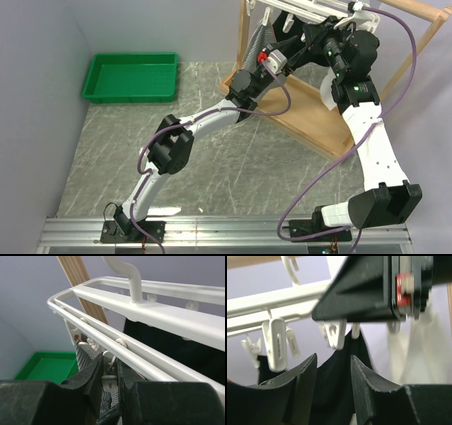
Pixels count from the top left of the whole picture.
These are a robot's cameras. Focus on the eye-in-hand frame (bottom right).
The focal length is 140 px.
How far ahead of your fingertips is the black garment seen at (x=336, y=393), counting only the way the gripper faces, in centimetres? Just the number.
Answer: 2.6
